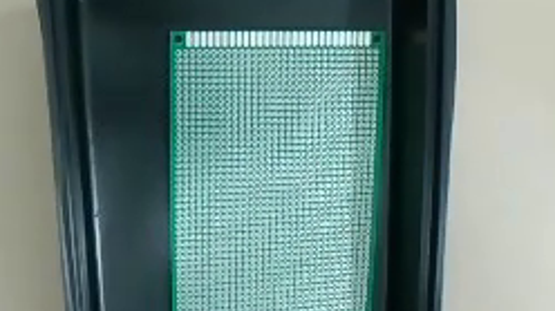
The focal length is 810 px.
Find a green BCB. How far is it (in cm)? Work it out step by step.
Position in the image: (276, 184)
Edges: (171, 186), (379, 186)
Apparent size = 379 - 171 = 208 px
Real size: about 7.9 cm
Depth = focal length * real size / apparent size = 810 * 7.9 / 208 = 30.8 cm
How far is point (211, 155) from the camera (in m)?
0.290
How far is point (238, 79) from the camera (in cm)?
28.6
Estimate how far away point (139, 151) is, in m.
0.285
